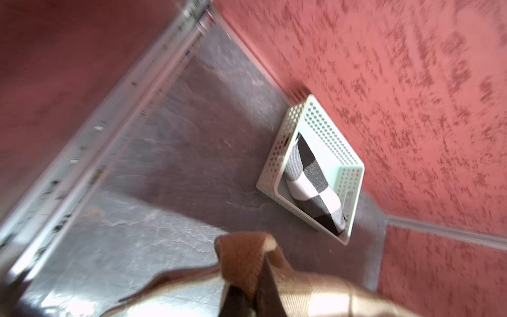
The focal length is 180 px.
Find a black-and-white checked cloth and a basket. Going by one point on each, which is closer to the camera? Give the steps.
Black-and-white checked cloth: pixel (315, 197), depth: about 47.0 cm
Basket: pixel (346, 164), depth: about 62.8 cm
Compare the depths: 47.0 < 62.8
Answer: black-and-white checked cloth
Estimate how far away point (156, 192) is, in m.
0.311
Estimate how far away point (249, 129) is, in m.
0.433
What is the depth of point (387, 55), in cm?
33.0
